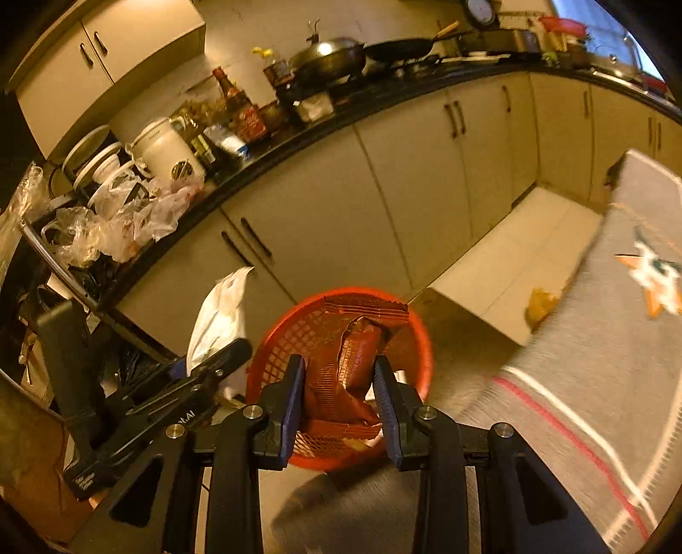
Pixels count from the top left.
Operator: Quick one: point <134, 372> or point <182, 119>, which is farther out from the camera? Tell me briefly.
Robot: Point <134, 372>, by depth.
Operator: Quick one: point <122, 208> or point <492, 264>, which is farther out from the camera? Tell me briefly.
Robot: Point <492, 264>, by depth.
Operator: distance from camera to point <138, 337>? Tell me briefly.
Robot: 23.5 in from the camera.
